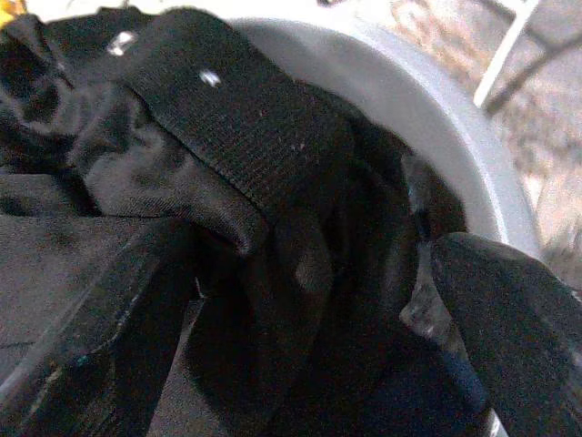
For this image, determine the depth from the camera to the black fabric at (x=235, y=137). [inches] Roughly 4.0 inches.
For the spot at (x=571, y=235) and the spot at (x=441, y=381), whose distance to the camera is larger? My answer is the spot at (x=571, y=235).
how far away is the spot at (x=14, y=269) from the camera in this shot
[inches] About 4.0 inches from the camera.
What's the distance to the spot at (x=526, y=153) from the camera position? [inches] Close to 29.2 inches.
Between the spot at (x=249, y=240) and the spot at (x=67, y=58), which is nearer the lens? The spot at (x=249, y=240) is closer to the camera.
